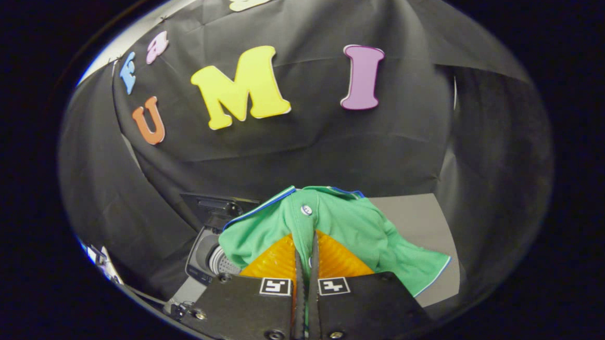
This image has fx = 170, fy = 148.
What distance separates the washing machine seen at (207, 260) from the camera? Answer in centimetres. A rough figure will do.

Approx. 50 centimetres.

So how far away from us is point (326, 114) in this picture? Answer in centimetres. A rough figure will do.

Approx. 58 centimetres.

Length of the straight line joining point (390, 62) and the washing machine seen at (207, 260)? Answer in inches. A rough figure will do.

Approx. 44 inches.

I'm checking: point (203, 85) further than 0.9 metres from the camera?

No.

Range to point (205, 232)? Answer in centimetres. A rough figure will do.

Approx. 58 centimetres.

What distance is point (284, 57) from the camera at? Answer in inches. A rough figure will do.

Approx. 17 inches.

